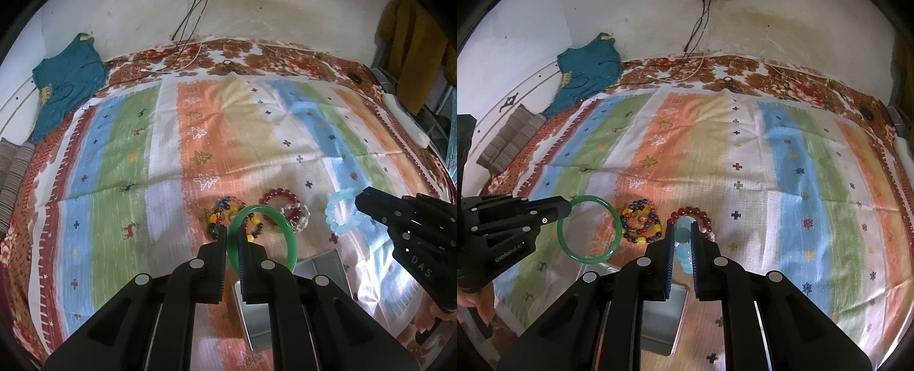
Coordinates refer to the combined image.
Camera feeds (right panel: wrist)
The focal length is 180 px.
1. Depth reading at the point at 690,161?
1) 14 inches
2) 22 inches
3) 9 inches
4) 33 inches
1
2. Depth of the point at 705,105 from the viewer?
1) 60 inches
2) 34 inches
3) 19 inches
3
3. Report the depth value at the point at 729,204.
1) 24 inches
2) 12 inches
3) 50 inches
2
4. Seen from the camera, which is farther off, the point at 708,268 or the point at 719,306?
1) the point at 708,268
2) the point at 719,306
2
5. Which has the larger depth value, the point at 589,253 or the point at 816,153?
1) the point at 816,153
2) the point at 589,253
1
